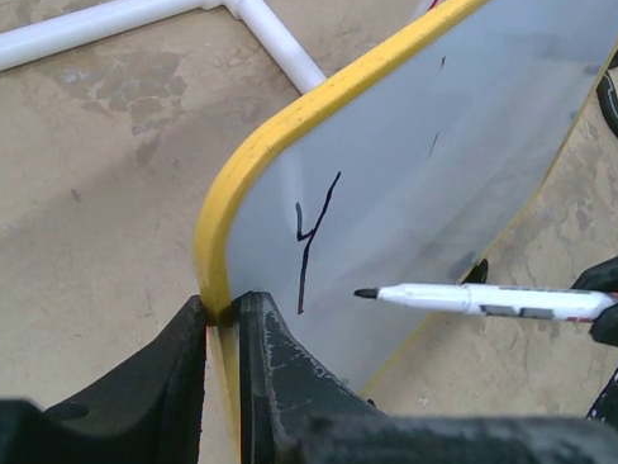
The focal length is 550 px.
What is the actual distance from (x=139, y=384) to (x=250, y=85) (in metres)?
0.41

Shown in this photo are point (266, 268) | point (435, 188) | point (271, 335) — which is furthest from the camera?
point (435, 188)

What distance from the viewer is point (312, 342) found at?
20.9 cm

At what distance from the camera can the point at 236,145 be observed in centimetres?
43.7

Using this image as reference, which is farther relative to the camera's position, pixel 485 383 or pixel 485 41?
pixel 485 383

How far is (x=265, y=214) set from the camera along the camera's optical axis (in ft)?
0.41

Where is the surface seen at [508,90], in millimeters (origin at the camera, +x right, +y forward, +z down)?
(80, 226, -57)

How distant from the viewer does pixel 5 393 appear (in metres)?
0.32

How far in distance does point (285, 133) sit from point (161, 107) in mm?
345

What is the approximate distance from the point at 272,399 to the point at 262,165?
51 mm

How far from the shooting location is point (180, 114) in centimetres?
43.2

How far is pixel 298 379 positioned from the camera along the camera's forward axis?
0.09 m

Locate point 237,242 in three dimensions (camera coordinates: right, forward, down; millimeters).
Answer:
(-17, 123, 2)

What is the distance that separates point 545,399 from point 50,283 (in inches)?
14.65

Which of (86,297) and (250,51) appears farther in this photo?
(250,51)

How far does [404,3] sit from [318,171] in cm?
50.0

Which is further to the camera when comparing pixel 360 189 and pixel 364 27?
pixel 364 27

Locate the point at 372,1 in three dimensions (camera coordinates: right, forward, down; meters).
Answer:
(0.065, 0.558, -0.237)

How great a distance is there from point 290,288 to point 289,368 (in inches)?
2.67

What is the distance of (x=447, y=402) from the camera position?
40.6 cm

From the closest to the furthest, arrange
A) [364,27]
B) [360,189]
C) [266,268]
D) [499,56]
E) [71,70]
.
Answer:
[266,268]
[360,189]
[499,56]
[71,70]
[364,27]

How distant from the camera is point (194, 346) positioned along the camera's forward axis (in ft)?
0.35

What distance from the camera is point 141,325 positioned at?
0.36 meters
